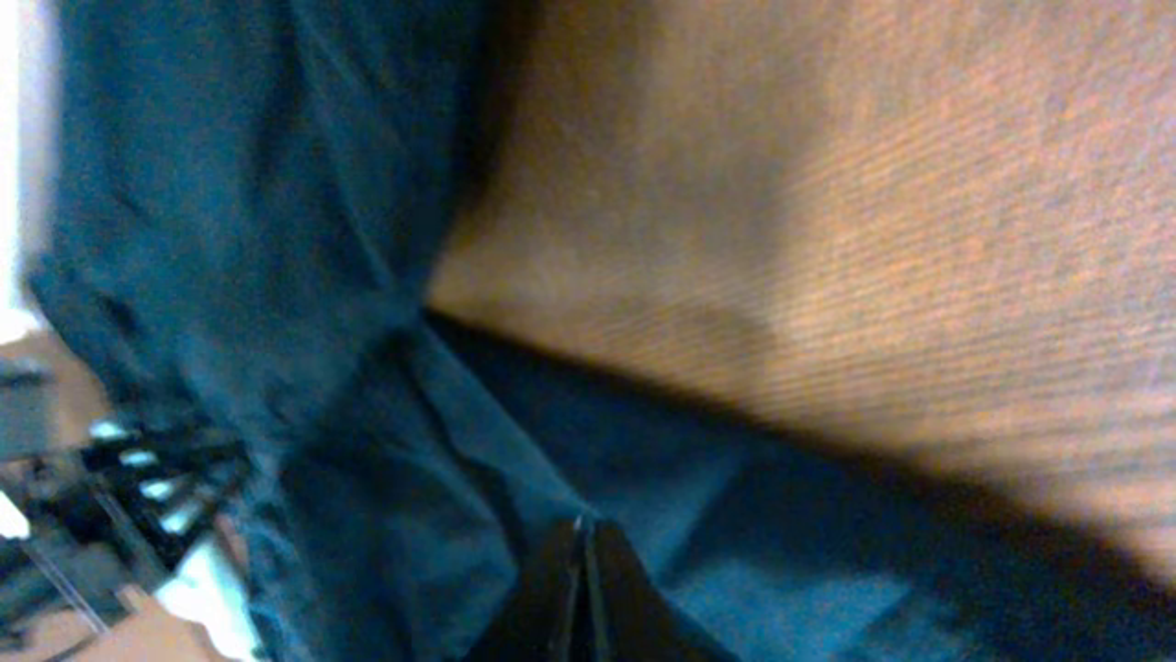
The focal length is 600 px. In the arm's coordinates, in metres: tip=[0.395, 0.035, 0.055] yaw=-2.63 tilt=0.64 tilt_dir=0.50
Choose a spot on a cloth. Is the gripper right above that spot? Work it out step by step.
Cloth: pixel (263, 122)
Going straight down, the gripper lands at: (745, 388)
Error right in the image ≈ -0.187 m
Error up in the image ≈ 0.050 m
Image right, in the arm's axes = (cos(yaw), sin(yaw)) = (cos(-2.63), sin(-2.63)) = (-0.872, -0.490)
Image up, in the arm's axes = (-sin(yaw), cos(yaw)) = (0.490, -0.872)
Move = error right * image right + error up * image up = -0.187 * (-0.872, -0.490) + 0.050 * (0.490, -0.872) = (0.188, 0.048) m
Goal = tip + move = (0.395, 0.035) + (0.188, 0.048) = (0.583, 0.083) m
Distance to move = sqrt(0.188^2 + 0.048^2) = 0.194 m
Lined up (within 0.02 m)? 0.194 >= 0.02, so no
